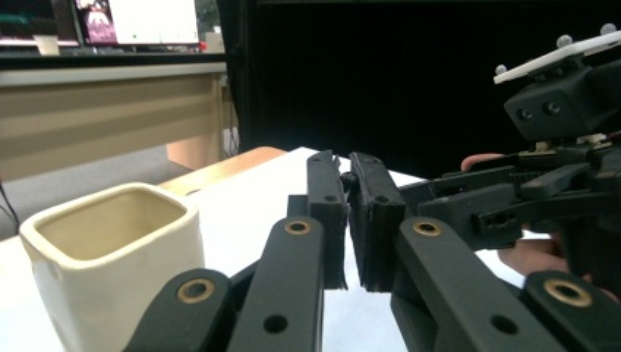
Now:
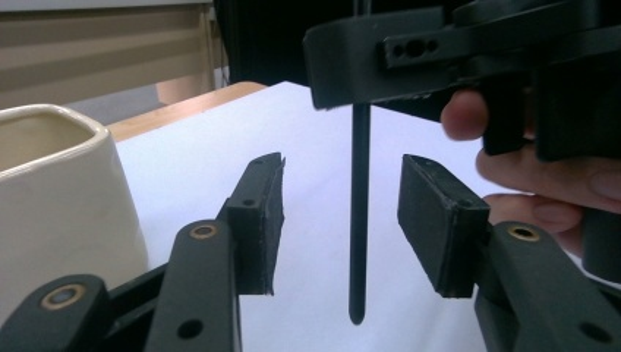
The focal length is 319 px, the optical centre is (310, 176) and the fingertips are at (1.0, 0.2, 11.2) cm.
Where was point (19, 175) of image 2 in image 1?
[145, 245]
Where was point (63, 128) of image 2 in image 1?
[149, 202]
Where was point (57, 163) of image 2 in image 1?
[169, 234]
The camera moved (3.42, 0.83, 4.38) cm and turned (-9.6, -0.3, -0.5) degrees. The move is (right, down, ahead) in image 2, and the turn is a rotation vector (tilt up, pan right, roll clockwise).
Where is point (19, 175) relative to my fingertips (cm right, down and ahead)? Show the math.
In image 1: (145, 245)
Lens distortion: small
Without the rotation = (145, 245) rotated by (9.6, 0.3, 0.5) degrees = (150, 189)
Disparity in x = 150 - 19 = 131 px
Pixels from centre = 150 - 310 = -160 px
Depth = (focal length · move right - pixels from centre · move ahead) / disparity = (319 · 3.42 - (-160) · 4.38) / 131 = (1090.98 - (-700.8)) / 131 = 1791.78 / 131 = 13.7 cm
Right of the camera = (x - centre x) · depth / focal length = (19 - 310) · 13.7 / 319 = -12.5 cm
Down from the camera = (y - centre y) · depth / focal length = (175 - 176) · 13.7 / 319 = 0.0 cm
Offset = (right, down, depth) - fingertips = (-12.5, 0.0, 13.7) - (1.0, 0.2, 11.2) = (-13.5, -0.2, 2.5) cm
Between the fingers? no
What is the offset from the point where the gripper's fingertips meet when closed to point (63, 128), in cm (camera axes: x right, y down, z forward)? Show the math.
In image 1: (149, 202)
Lens distortion: small
Without the rotation = (149, 202) rotated by (9.6, 0.3, 0.5) degrees = (151, 147)
Disparity in x = 151 - 63 = 88 px
Pixels from centre = 151 - 310 = -159 px
Depth = (focal length · move right - pixels from centre · move ahead) / disparity = (319 · 3.42 - (-159) · 4.38) / 88 = (1090.98 - (-696.42)) / 88 = 1787.4 / 88 = 20.3 cm
Right of the camera ≈ -15.9 cm
Down from the camera ≈ -3.1 cm
Offset = (right, down, depth) - fingertips = (-15.9, -3.1, 20.3) - (1.0, 0.2, 11.2) = (-16.9, -3.3, 9.1) cm
Between the fingers? no
